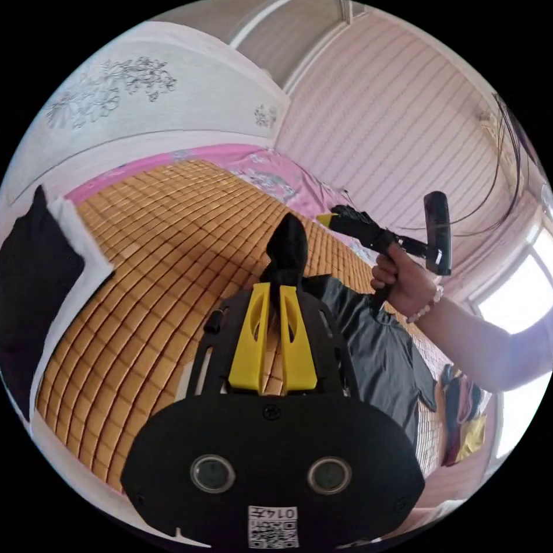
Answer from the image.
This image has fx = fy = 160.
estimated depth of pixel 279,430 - 38 millimetres.
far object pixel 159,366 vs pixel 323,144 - Pixel 323,144.
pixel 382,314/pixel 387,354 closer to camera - Pixel 387,354.
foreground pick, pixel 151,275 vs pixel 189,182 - Pixel 151,275.
